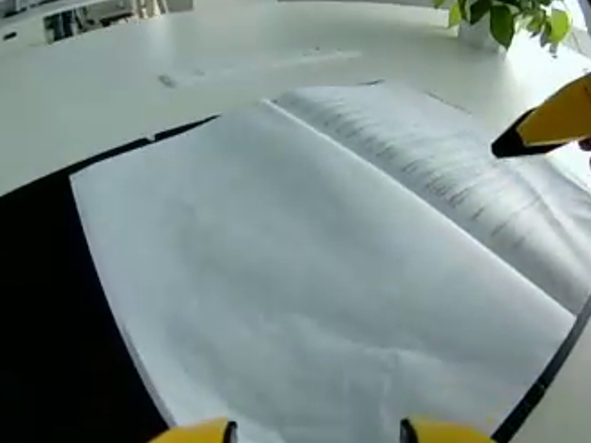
Which one is less deep in the scene, the point at <413, 44> or the point at <512, 135>?
[1] the point at <512, 135> [2] the point at <413, 44>
[1]
What's the as-the-crow-flies distance from the point at <512, 135> to the point at <159, 200>?
[1] 12.6 in [2] 7.9 in [3] 5.0 in
[2]
The point at <164, 209>: less than 5 in from camera?
[1] No [2] Yes
[1]
